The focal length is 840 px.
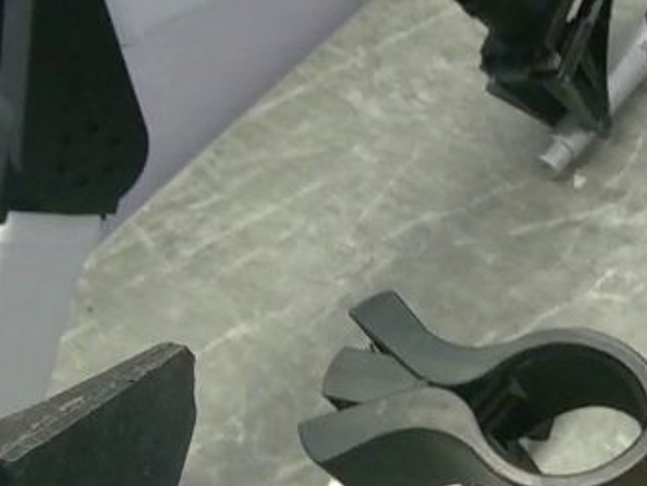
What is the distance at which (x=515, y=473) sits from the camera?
0.624 ft

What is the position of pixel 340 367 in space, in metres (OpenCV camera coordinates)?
(0.006, 0.035, 0.237)

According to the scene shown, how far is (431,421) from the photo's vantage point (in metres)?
0.208

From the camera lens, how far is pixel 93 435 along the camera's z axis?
0.382 feet

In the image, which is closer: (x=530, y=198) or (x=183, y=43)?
(x=530, y=198)

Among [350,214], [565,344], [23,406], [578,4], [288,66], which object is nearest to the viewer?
[565,344]

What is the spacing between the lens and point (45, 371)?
48.5 centimetres

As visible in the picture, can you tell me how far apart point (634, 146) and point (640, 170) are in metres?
0.025

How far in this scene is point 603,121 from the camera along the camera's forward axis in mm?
609

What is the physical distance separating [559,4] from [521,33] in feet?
0.110

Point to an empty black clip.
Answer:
(502, 442)

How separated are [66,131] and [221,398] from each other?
293 mm

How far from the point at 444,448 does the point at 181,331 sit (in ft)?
1.677

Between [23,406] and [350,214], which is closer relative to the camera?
[23,406]

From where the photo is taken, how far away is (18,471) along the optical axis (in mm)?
100

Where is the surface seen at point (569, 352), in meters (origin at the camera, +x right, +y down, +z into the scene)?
(0.064, 0.028, 0.208)

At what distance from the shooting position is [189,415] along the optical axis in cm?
15.5

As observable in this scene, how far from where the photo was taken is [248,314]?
2.250 feet
